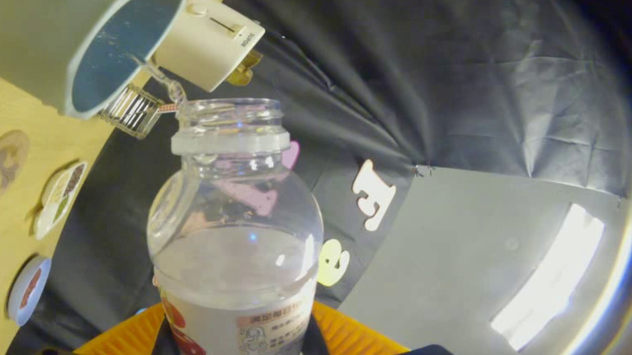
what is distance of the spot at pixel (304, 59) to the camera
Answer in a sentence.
The spot at pixel (304, 59) has a depth from the camera of 937 millimetres.
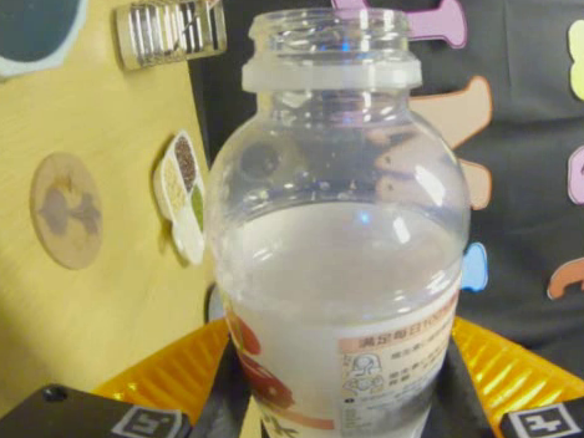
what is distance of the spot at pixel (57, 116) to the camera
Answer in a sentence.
The spot at pixel (57, 116) has a depth from the camera of 222 millimetres.
